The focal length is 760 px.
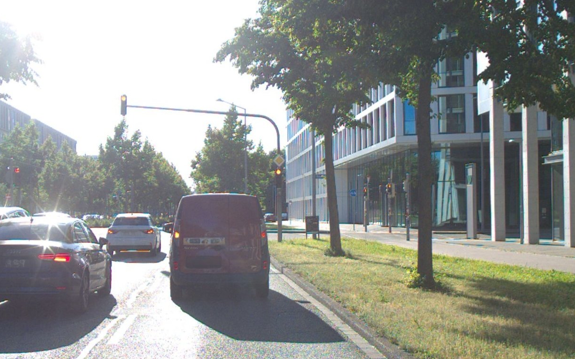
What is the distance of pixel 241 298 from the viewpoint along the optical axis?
43.8ft

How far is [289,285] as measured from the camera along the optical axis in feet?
52.8

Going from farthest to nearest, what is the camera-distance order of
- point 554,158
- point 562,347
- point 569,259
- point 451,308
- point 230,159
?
point 230,159
point 554,158
point 569,259
point 451,308
point 562,347

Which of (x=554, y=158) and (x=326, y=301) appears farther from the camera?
(x=554, y=158)

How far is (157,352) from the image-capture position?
26.9 ft

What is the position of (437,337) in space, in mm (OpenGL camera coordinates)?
(1611, -1625, -8308)

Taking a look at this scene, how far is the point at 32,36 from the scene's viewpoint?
75.8 feet

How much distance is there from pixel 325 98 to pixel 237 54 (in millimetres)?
3112

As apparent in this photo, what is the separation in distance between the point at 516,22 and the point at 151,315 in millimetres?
7741

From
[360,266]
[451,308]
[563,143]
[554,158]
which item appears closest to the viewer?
[451,308]

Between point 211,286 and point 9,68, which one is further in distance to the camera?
point 9,68

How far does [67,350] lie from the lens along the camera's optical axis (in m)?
8.33

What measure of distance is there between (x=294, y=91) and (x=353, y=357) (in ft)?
58.2

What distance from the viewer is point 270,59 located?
23195mm

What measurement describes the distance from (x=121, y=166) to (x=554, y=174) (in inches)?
1974

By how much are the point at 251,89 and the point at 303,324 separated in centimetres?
1331

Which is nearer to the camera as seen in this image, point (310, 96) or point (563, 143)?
point (310, 96)

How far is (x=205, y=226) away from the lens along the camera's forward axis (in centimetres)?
1278

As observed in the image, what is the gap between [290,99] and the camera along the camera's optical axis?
25167mm

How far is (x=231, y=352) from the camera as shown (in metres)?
8.17

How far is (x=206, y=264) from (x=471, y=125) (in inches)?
1974

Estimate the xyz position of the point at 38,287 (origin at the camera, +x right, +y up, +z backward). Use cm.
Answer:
(-339, -140, -1016)

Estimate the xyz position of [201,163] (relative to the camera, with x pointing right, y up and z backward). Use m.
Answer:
(-8.64, 1.51, -76.75)
